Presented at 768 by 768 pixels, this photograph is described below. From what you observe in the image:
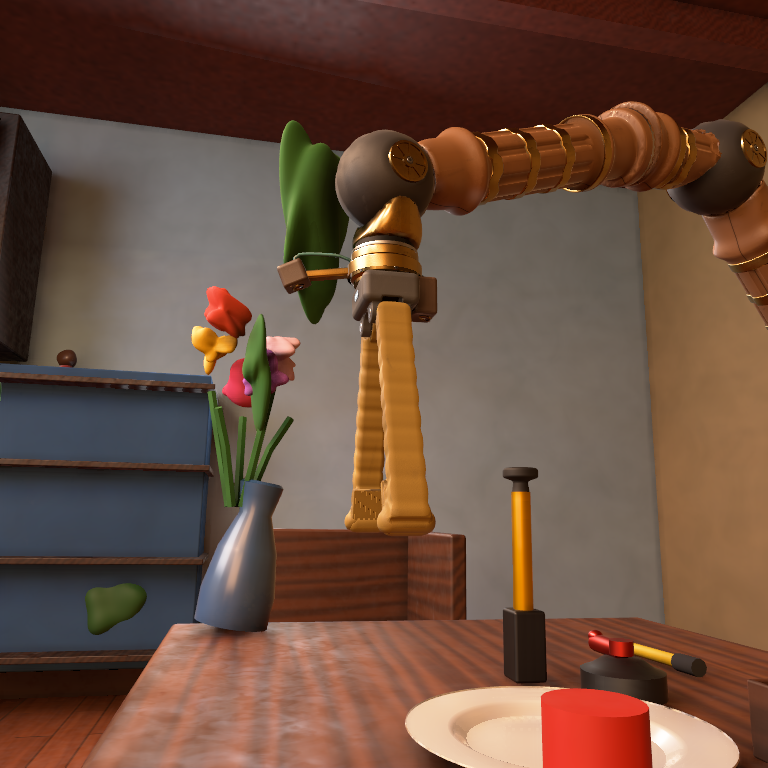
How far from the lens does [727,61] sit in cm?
325.1

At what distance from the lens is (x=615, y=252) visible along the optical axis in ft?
15.549

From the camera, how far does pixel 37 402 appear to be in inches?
130.68

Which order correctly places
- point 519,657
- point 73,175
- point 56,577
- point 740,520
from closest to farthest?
point 519,657 → point 56,577 → point 740,520 → point 73,175

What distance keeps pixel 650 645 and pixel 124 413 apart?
297.9cm

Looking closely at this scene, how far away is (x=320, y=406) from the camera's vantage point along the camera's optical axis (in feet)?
13.363

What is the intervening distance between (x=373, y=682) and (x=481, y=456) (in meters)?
3.540

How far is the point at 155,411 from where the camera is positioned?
343.0 cm

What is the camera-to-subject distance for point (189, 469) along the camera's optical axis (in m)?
3.285

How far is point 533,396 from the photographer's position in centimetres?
438.6

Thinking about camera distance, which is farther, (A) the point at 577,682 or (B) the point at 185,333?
(B) the point at 185,333

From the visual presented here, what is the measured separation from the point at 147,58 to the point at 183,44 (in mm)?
257

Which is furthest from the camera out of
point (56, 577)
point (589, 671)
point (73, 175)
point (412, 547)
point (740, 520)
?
point (73, 175)

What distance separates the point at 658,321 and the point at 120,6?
3.741 m

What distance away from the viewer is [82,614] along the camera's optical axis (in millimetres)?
3177

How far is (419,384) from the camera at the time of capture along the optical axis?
4.235 metres

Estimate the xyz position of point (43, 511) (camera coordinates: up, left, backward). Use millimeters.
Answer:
(-630, 1684, -3229)

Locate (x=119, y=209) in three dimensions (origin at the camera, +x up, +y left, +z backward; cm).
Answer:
(108.2, 164.1, -405.0)

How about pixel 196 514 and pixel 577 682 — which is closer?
pixel 577 682

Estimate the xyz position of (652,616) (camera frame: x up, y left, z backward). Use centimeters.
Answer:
(-151.7, -175.2, -426.0)

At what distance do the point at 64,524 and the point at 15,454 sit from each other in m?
0.427

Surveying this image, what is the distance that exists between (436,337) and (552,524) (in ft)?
4.701
